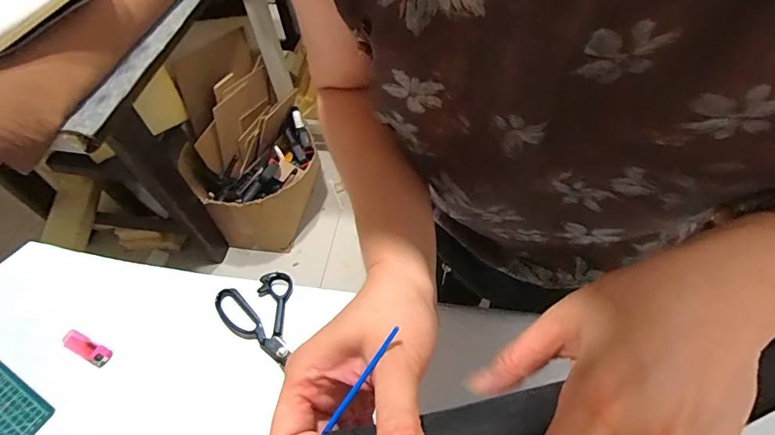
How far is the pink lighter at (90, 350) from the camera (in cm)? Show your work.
Opposite edges: (64, 336), (108, 361)
Real size ≈ 6.8 cm
Size in the image = √((108 - 64)² + (361 - 336)²) = 51 px
Focal length ≈ 440 px
Distance = focal length · real size / size in the image = 440 · 6.8 / 51 = 58.7 cm
